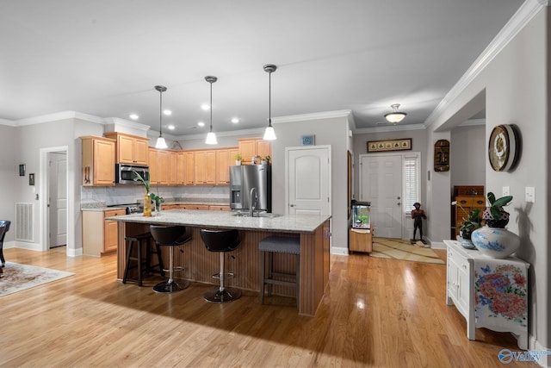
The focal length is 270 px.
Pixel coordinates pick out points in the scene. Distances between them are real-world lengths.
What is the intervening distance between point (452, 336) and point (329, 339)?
1.09m

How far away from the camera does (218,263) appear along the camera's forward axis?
3523 mm

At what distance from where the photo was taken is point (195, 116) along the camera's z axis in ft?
17.6

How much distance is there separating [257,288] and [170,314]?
1028 mm

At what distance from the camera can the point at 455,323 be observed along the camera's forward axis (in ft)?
8.41

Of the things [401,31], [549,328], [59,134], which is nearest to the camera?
[549,328]

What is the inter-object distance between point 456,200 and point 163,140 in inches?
218

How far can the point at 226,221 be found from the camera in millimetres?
3025

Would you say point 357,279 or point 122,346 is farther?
point 357,279

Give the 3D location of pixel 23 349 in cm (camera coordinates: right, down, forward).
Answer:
(-203, 133, 215)

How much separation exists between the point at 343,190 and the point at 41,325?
4.46 meters

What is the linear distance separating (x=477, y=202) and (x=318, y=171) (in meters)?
3.25

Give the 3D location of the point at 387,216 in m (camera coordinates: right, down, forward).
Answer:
(2.74, 0.80, 6.52)

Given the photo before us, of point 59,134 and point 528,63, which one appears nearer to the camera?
point 528,63

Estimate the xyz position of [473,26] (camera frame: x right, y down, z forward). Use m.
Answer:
(1.78, -1.41, 2.39)

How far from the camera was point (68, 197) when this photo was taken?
5.01m

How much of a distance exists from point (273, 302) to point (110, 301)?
185cm

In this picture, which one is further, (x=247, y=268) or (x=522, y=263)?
(x=247, y=268)

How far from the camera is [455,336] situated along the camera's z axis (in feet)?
7.69

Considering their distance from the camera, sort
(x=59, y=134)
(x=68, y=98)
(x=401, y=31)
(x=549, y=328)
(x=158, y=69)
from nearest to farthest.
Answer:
(x=549, y=328) < (x=401, y=31) < (x=158, y=69) < (x=68, y=98) < (x=59, y=134)

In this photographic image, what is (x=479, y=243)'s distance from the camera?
2.31m

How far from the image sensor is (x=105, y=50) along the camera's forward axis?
274 centimetres

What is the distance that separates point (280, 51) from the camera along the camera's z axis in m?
2.79
